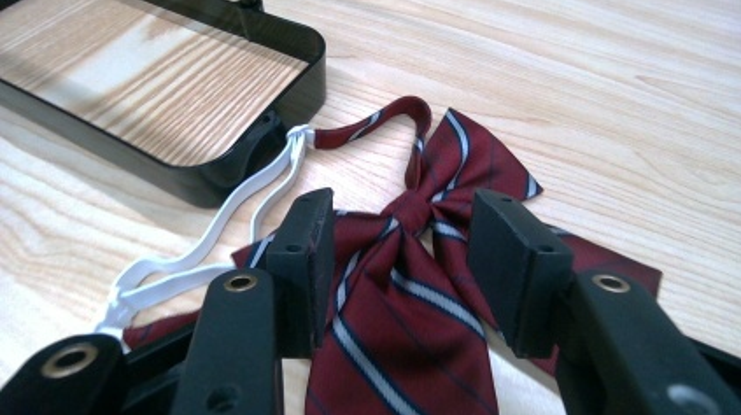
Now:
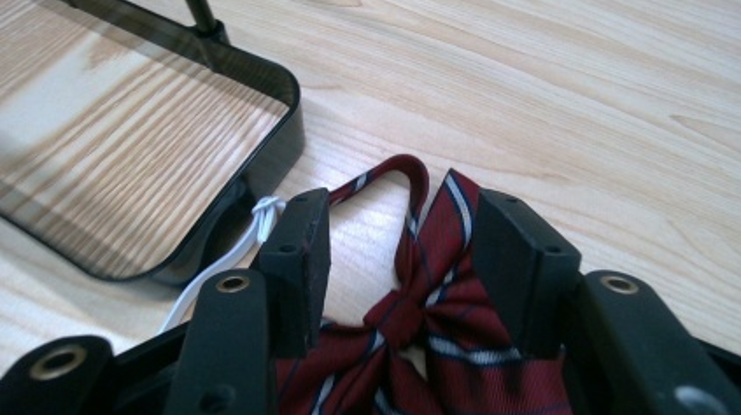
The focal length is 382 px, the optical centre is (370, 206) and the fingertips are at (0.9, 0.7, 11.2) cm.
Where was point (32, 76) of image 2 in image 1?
[101, 45]
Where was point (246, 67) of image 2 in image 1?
[279, 35]
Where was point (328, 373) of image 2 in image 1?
[354, 252]
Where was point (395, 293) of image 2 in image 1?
[406, 193]
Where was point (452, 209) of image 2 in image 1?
[452, 134]
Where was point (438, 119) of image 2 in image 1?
[438, 79]
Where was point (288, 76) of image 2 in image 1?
[315, 35]
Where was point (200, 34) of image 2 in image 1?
[243, 6]
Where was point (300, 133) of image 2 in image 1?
[323, 84]
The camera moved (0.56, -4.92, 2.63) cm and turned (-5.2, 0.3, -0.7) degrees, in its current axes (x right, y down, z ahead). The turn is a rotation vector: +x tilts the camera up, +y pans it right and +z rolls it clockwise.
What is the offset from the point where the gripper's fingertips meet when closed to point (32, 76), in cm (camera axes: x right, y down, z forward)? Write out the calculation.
Match in image 1: (101, 45)
Lens distortion: small
Without the rotation = (101, 45) rotated by (5.2, -0.3, 0.7) degrees = (88, -2)
Shift in y = -2 - 76 = -78 px
Pixels from centre = -2 - 206 = -208 px
Depth = (focal length * move down - pixels from centre * move ahead) / shift = (382 * (-4.92) - (-208) * 2.63) / (-78) = (-1879.44 - (-547.04)) / (-78) = -1332.4 / (-78) = 17.1 cm
Right of the camera ~ -15.3 cm
Down from the camera ~ -5.9 cm
Offset = (right, down, depth) - fingertips = (-15.3, -5.9, 17.1) - (0.9, 0.7, 11.2) = (-16.2, -6.6, 5.9) cm
Between the fingers? no
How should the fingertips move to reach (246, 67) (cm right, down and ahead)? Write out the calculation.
Match in image 1: (279, 35)
Lens distortion: small
Without the rotation = (279, 35) rotated by (5.2, -0.3, 0.7) degrees = (275, -10)
Shift in y = -10 - 67 = -77 px
Pixels from centre = -10 - 206 = -216 px
Depth = (focal length * move down - pixels from centre * move ahead) / shift = (382 * (-4.92) - (-216) * 2.63) / (-77) = (-1879.44 - (-568.08)) / (-77) = -1311.36 / (-77) = 17.0 cm
Right of the camera = (x - centre x) * depth / focal length = (246 - 370) * 17.0 / 382 = -5.5 cm
Down from the camera = (y - centre y) * depth / focal length = (67 - 206) * 17.0 / 382 = -6.2 cm
Offset = (right, down, depth) - fingertips = (-5.5, -6.2, 17.0) - (0.9, 0.7, 11.2) = (-6.4, -6.9, 5.8) cm
Between the fingers? no
